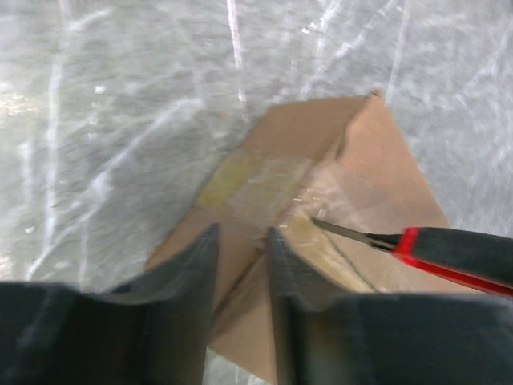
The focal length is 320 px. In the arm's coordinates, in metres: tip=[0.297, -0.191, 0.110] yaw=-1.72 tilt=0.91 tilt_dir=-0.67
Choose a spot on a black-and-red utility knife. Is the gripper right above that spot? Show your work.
Black-and-red utility knife: at (474, 260)
Where the gripper would land: (176, 204)
Offset right in the image ≈ 0.052 m
Offset up in the image ≈ 0.000 m
Image right, in the arm's axes = (cos(yaw), sin(yaw)) = (cos(-1.72), sin(-1.72)) = (-0.149, -0.989)
Image up, in the arm's axes = (-sin(yaw), cos(yaw)) = (0.989, -0.149)
Move = offset right * image right + offset up * image up = 0.052 * (-0.149, -0.989) + 0.000 * (0.989, -0.149) = (-0.008, -0.051) m
Target = tip + move = (0.297, -0.191) + (-0.008, -0.051) = (0.289, -0.242) m
Length of the move = sqrt((-0.008)^2 + (-0.051)^2) = 0.052 m
Lined up (within 0.02 m)? 0.052 >= 0.02, so no
